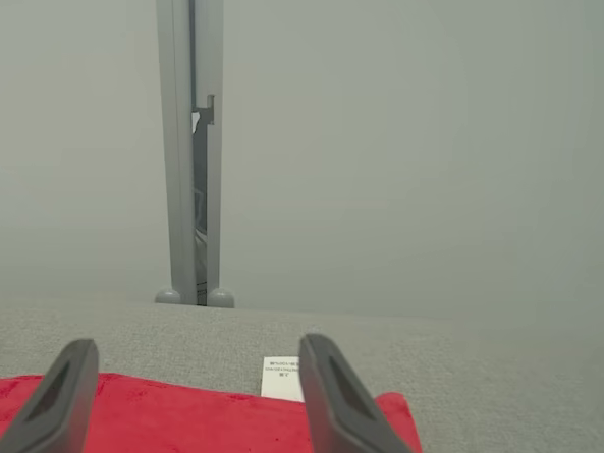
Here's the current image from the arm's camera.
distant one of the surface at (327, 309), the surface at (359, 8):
the surface at (327, 309)
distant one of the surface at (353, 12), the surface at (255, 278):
the surface at (255, 278)
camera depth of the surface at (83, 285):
67.2 cm
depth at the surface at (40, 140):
60.8 cm
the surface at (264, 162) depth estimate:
64.1 cm
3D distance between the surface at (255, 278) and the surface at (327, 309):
10.9 cm
